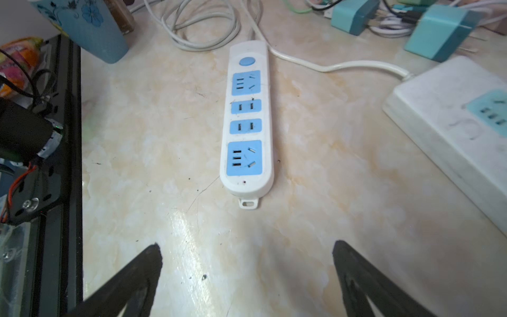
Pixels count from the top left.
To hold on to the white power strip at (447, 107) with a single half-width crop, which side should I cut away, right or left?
Left.
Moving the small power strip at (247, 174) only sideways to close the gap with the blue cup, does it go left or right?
Left.
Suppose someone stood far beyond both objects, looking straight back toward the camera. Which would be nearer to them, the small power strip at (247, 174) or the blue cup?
The blue cup.
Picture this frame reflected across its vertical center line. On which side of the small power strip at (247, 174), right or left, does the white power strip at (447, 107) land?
Left.
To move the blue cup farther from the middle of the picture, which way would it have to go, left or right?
Left.
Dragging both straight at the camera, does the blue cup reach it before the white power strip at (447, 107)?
No.
